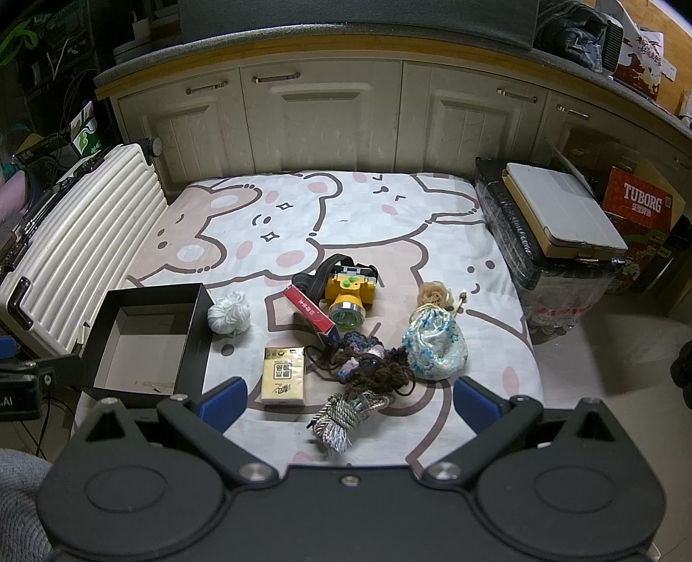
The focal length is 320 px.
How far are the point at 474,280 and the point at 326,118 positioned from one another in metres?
0.48

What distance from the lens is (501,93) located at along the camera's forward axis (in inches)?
22.01

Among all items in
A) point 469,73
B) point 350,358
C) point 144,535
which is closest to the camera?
point 144,535

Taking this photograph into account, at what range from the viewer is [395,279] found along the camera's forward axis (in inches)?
20.70

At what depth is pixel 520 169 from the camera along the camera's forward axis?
1.866ft

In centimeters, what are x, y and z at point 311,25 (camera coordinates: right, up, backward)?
(-7.9, 52.6, -44.7)

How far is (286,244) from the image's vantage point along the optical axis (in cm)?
57.5

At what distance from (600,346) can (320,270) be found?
711 millimetres

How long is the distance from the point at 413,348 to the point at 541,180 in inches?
17.99

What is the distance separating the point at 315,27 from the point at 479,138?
0.45m

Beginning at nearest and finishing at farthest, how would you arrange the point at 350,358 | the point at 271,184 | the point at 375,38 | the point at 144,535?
the point at 144,535 → the point at 350,358 → the point at 375,38 → the point at 271,184

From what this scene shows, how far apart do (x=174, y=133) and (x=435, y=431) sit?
0.85 metres

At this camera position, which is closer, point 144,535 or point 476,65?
point 144,535

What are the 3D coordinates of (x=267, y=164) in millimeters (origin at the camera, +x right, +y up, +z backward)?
(-216, 341, -743)

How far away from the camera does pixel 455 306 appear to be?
1.625ft

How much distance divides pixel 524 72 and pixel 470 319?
557mm

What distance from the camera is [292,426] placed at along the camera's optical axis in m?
0.38

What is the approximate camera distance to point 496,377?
1.373 ft

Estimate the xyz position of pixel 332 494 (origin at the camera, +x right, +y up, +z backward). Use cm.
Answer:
(-0.4, -3.5, -5.0)

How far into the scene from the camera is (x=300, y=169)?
2.469ft

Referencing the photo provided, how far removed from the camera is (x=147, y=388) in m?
0.40

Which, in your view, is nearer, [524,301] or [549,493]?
[549,493]
